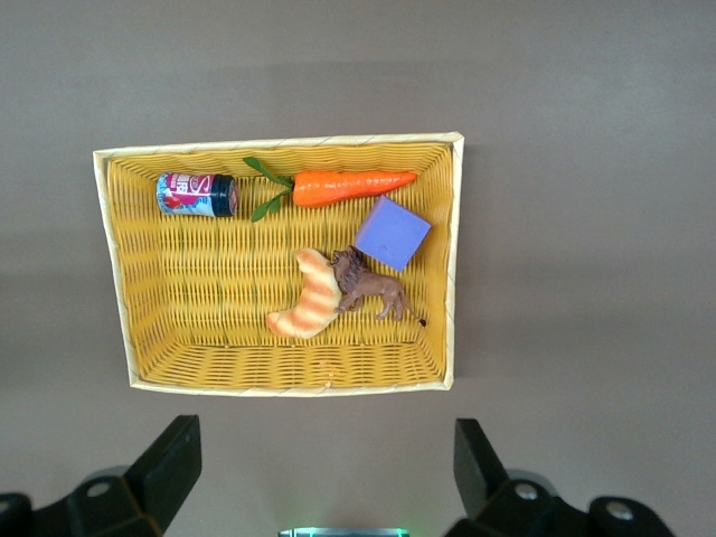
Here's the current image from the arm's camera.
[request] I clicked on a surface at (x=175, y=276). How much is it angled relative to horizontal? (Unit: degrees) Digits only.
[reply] 1
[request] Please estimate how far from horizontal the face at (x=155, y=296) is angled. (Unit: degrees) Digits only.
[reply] 67
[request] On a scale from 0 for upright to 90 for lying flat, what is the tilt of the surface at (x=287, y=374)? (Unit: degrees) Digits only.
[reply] 28
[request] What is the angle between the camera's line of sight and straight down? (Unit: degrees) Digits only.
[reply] 13
